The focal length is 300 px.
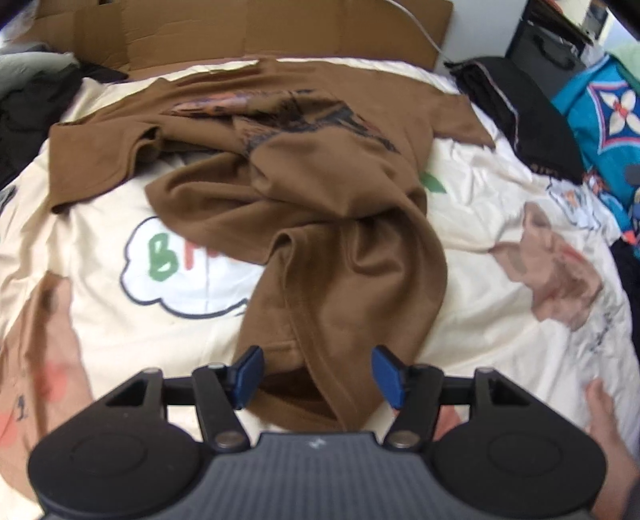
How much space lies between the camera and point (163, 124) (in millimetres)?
245

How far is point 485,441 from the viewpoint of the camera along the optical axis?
0.052 meters

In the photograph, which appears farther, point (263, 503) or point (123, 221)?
point (123, 221)

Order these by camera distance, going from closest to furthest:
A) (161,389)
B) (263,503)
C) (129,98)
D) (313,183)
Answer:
1. (263,503)
2. (161,389)
3. (313,183)
4. (129,98)

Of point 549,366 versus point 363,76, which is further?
point 363,76

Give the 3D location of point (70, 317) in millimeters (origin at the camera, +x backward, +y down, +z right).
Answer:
(-174, 32, -199)

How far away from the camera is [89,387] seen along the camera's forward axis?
151mm

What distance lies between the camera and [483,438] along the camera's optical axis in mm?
53

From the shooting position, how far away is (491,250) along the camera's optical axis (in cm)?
26.0

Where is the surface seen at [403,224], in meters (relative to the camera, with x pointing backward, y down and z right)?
(-0.196, -0.036, 0.059)

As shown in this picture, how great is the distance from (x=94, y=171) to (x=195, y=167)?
13.4 cm

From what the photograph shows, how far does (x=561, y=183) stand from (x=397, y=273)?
46.2 centimetres

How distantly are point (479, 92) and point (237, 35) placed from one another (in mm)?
498

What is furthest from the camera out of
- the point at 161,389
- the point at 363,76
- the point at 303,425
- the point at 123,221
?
the point at 363,76

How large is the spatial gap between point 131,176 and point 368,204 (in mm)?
241

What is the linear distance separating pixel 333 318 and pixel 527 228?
0.922 feet

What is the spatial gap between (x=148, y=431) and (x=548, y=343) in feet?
1.014

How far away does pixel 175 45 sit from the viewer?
45.1cm

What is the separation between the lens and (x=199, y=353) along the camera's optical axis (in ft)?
0.600

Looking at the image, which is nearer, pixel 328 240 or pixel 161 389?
pixel 161 389

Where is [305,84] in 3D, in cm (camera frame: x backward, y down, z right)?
(-38.6, -29.7, -2.0)

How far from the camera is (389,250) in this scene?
0.649 ft

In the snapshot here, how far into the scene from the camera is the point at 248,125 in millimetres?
234
